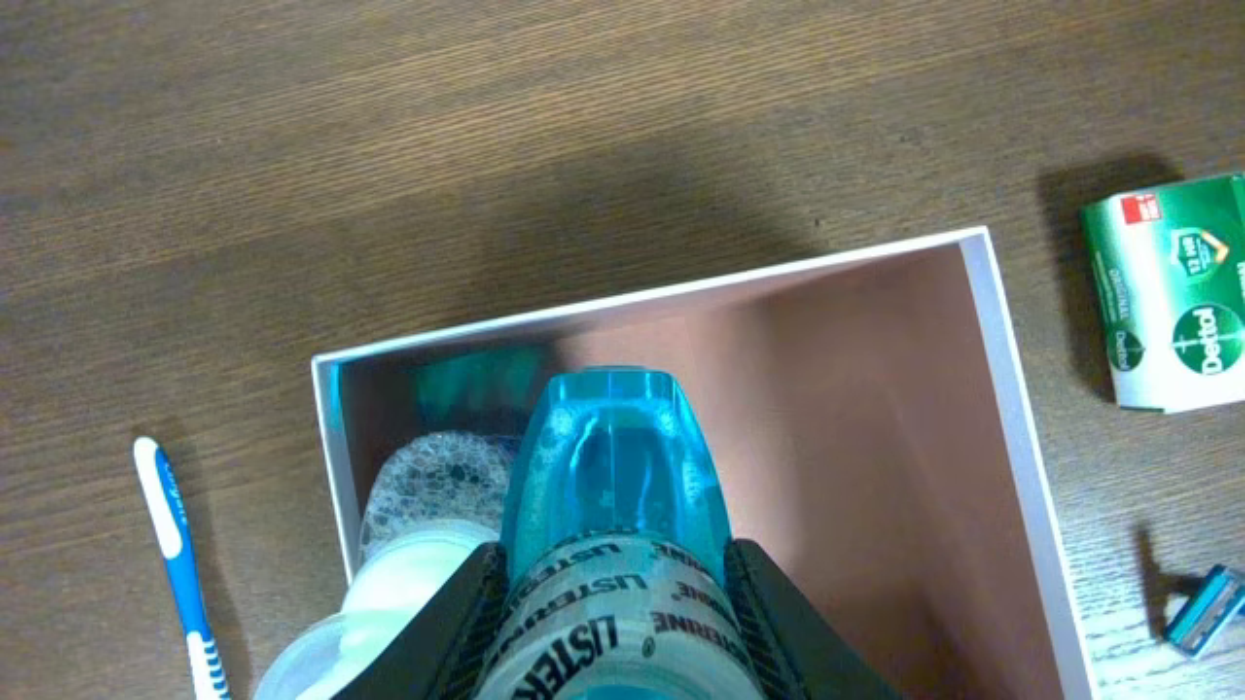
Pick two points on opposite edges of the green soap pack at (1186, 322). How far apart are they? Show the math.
Real span: about 8.7 cm
Edges: (1161, 188), (1202, 408)
Span in pixels = sqrt((1202 - 1161)^2 + (408 - 188)^2) = 224 px
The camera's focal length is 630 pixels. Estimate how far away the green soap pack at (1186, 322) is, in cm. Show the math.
Depth = focal length * real span / span in pixels = 630 * 8.7 / 224 = 24.5 cm
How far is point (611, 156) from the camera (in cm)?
26.8
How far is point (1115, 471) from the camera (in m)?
0.265
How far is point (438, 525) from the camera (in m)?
0.145
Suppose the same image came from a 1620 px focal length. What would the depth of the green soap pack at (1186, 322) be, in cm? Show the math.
Depth = focal length * real span / span in pixels = 1620 * 8.7 / 224 = 62.9 cm
